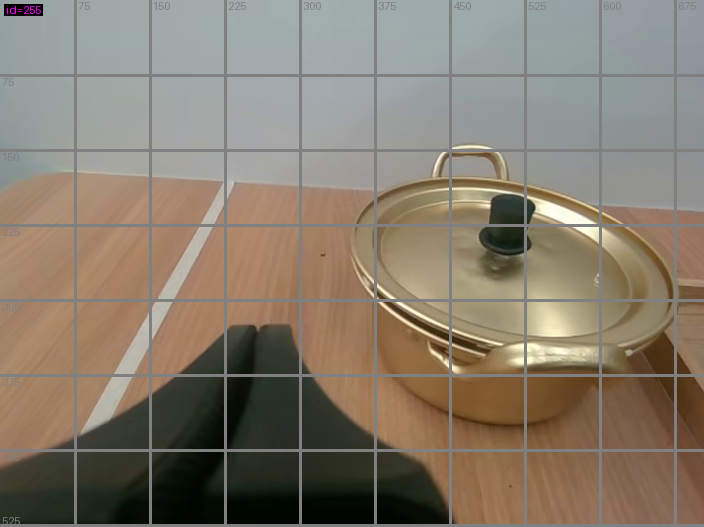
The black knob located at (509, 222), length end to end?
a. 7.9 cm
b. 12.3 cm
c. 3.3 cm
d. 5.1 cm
c
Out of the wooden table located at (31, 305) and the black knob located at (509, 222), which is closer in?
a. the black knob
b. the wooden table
a
